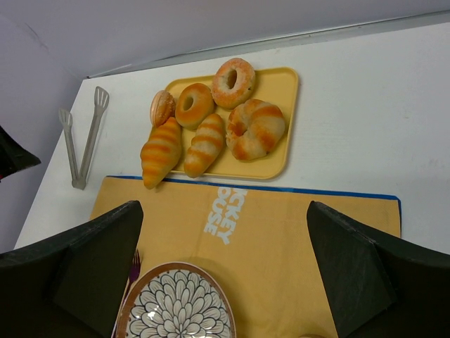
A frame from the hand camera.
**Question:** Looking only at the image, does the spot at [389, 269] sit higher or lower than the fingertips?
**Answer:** lower

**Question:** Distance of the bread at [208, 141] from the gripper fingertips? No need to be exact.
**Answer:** 35 cm

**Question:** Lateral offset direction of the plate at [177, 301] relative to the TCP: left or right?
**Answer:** left

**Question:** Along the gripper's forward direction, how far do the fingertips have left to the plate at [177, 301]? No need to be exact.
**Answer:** 5 cm

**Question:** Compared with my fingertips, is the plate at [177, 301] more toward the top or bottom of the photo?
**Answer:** bottom

